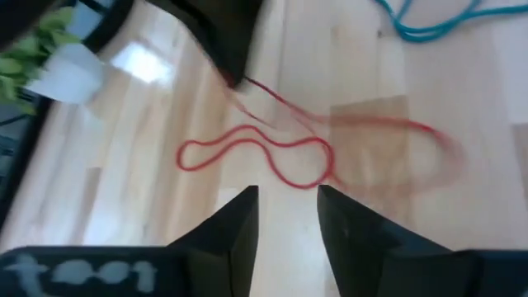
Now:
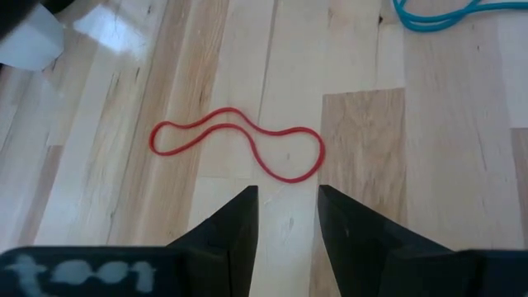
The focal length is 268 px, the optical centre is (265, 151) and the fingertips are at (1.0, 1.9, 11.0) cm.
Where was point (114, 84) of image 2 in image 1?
[145, 110]
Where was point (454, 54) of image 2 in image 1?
[451, 59]
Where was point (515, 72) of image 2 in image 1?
[513, 72]
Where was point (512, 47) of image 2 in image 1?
[509, 49]
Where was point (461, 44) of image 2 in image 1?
[458, 50]
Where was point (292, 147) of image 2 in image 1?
[304, 156]
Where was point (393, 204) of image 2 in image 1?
[400, 206]
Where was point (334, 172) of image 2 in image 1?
[343, 176]
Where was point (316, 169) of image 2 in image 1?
[327, 174]
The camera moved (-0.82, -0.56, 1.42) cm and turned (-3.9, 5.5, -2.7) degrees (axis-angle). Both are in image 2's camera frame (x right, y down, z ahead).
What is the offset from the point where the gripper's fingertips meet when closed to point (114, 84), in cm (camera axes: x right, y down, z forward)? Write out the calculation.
Same point in image 1: (145, 110)
Lens distortion: small
Corrected for the turn = (145, 110) rotated by (3.9, -5.5, 2.7) degrees = (113, 82)
Shift in y = 82 - 84 = -2 px, too small to triangulate
Depth by eye: about 26.9 cm
Right of the camera: about -15.4 cm
Down from the camera: about -6.8 cm
From the fingertips = (right, down, depth) - fingertips = (-15.4, -6.8, 26.9) - (1.0, 1.9, 11.0) = (-16.4, -8.7, 15.9) cm
Between the fingers? no
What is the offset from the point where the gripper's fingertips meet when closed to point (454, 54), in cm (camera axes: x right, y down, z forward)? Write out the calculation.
Same point in image 1: (451, 59)
Lens distortion: small
Corrected for the turn = (451, 59) rotated by (3.9, -5.5, 2.7) degrees = (423, 52)
Shift in x = 423 - 454 = -31 px
Pixels from centre = 423 - 265 = 158 px
Depth = (focal length * move right - pixels from centre * move ahead) / shift = (268 * (-0.82) - 158 * 1.42) / (-31) = (-219.76 - 224.36) / (-31) = -444.12 / (-31) = 14.3 cm
Right of the camera: about 10.2 cm
Down from the camera: about -5.3 cm
From the fingertips = (right, down, depth) - fingertips = (10.2, -5.3, 14.3) - (1.0, 1.9, 11.0) = (9.2, -7.2, 3.3) cm
Between the fingers? no
